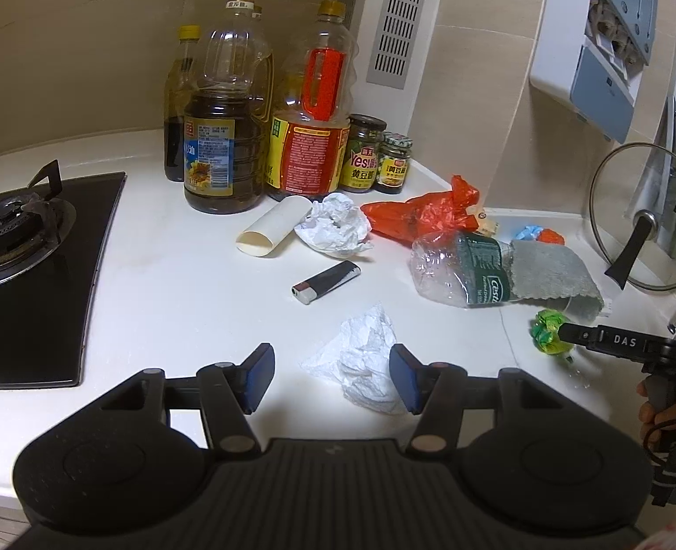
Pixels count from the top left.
lighter (x, y): (326,281)
the point at (475,16) / the point at (287,254) distance (centimeters): 48
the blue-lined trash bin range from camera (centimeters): Not in the image
camera-to-white desk at (175,299) distance (centimeters): 28
